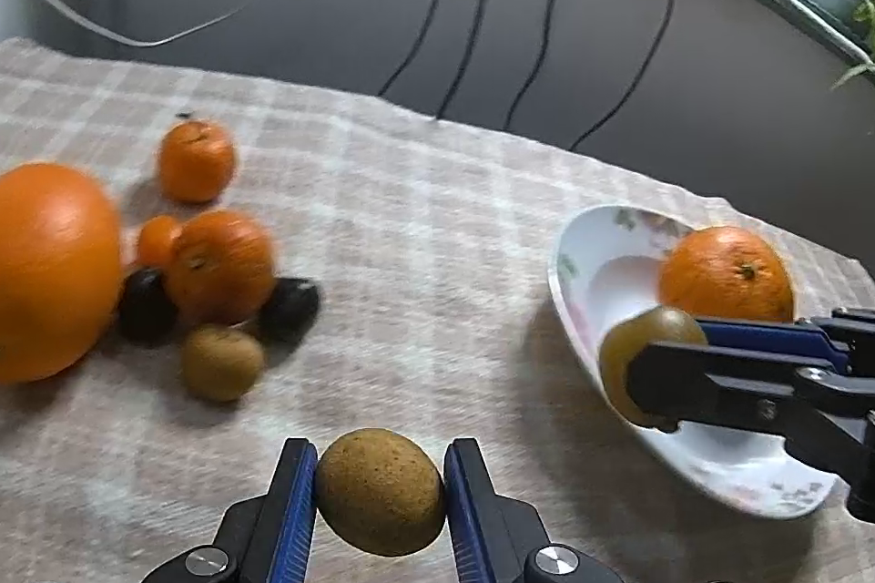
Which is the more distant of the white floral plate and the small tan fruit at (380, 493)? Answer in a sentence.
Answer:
That would be the white floral plate.
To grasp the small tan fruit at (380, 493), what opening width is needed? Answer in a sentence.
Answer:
That'd be about 24 mm.
